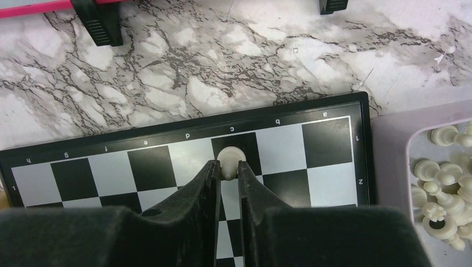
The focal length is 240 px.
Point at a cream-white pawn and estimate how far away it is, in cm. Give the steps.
Pixel: (441, 230)
Edges: (440, 239), (452, 218)
Size in the image = sqrt((452 - 440)^2 + (239 - 218)^2) = 24 px
True size ≈ 1.7 cm
Depth = focal length * true size / size in the image = 240 * 1.7 / 24 = 17.0 cm
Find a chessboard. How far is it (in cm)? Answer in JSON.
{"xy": [304, 141], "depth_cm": 16.6}
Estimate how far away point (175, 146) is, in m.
0.173
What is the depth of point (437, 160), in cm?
17.7
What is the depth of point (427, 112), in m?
0.158
